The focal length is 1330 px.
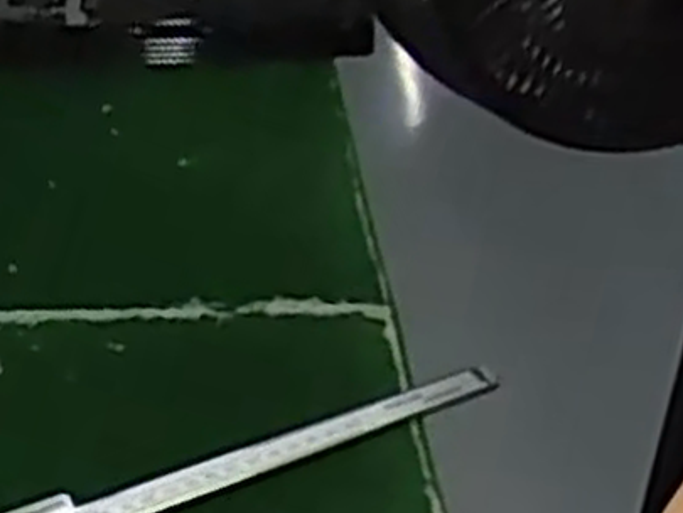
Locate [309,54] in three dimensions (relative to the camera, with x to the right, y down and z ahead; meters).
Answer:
(-0.023, -0.138, 0.923)

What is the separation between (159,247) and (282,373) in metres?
0.106

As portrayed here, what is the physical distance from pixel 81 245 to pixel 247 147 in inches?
6.18

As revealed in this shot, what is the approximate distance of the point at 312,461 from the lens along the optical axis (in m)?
0.560

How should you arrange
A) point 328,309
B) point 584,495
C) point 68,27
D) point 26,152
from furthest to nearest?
point 584,495 → point 68,27 → point 26,152 → point 328,309

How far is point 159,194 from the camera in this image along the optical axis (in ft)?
2.476

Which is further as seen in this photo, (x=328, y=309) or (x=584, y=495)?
(x=584, y=495)

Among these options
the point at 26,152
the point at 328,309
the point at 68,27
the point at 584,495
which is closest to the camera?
the point at 328,309

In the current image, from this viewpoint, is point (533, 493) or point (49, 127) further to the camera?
point (533, 493)

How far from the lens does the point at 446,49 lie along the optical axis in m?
0.659

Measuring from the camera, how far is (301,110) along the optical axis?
0.841 m

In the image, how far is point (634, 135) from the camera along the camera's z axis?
0.705 metres

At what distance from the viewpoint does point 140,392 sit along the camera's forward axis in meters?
0.603

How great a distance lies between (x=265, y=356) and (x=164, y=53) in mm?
326

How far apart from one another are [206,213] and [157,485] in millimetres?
234

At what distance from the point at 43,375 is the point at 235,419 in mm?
91

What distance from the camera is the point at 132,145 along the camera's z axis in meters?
0.797

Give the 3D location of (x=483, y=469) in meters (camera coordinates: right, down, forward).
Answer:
(0.126, 0.191, 1.201)

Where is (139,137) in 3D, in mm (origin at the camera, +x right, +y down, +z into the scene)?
(-123, -72, 806)

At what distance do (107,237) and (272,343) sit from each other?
11.3 cm

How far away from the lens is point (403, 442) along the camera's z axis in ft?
1.876

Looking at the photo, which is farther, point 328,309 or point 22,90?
point 22,90

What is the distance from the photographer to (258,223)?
73.5 cm
